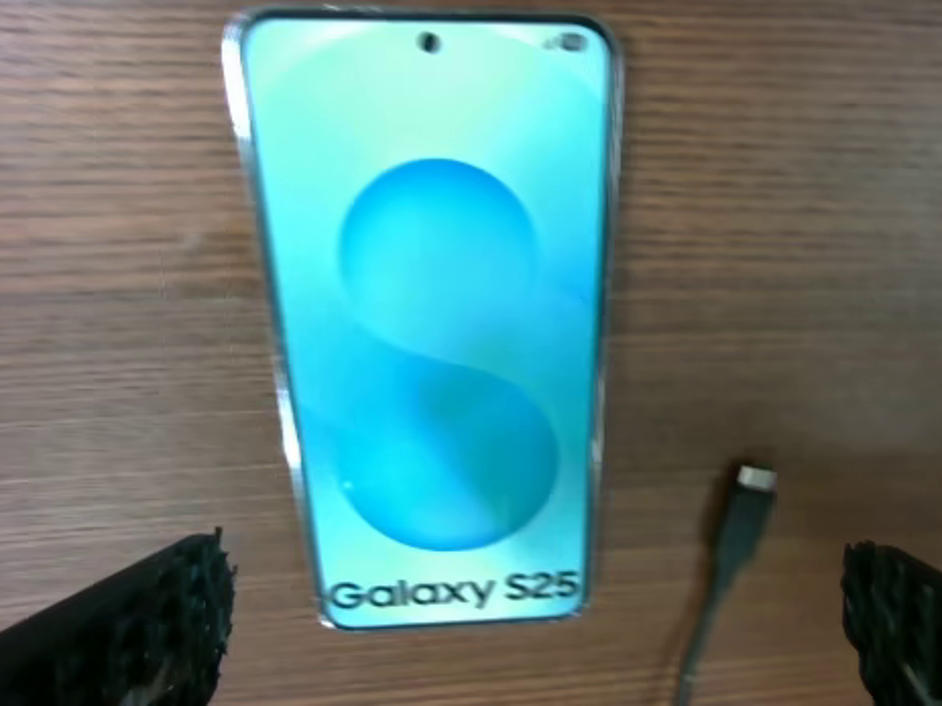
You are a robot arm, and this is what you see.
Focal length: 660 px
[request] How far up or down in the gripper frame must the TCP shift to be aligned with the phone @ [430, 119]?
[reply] 2.2 inches up.
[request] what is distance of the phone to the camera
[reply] 4.9 inches.
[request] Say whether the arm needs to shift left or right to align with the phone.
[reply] Left.
